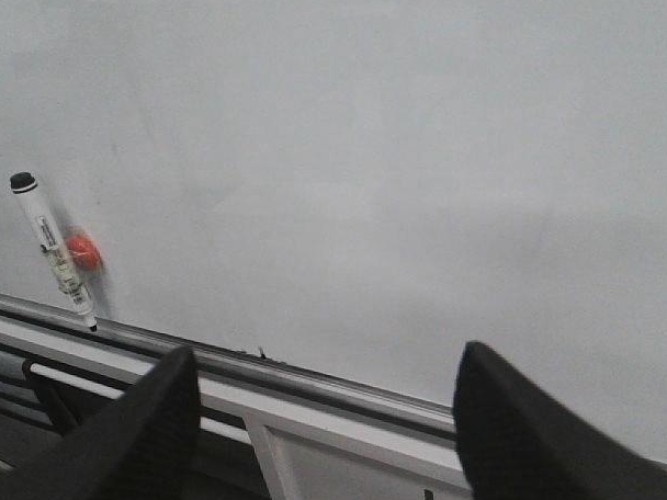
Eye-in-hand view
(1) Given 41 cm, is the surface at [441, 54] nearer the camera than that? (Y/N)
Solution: Y
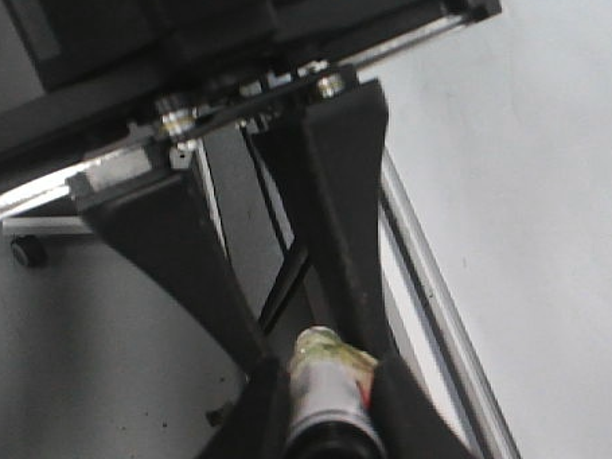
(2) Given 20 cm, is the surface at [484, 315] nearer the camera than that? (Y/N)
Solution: N
